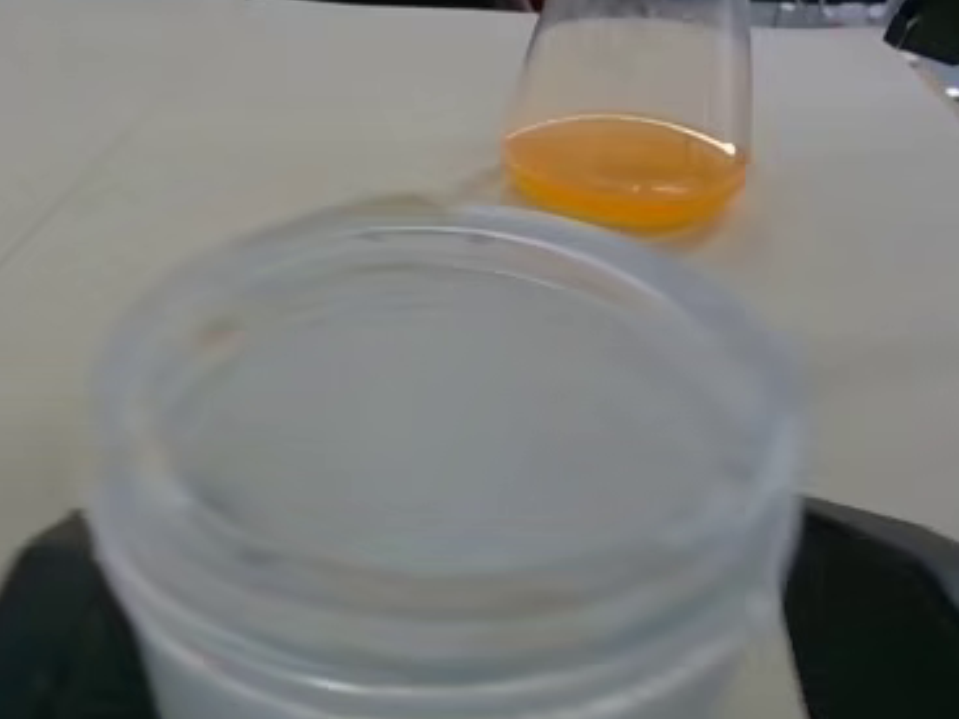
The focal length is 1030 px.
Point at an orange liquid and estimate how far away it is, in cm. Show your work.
Location: (652, 183)
Opposite edges: (505, 152), (736, 190)
Apparent size = sqrt((736 - 505)^2 + (190 - 152)^2) = 234 px
Actual size: about 8.4 cm
Distance = focal length * actual size / apparent size = 1030 * 8.4 / 234 = 37.0 cm
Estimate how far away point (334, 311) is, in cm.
9.7
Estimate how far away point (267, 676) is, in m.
0.07
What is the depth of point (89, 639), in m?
0.07
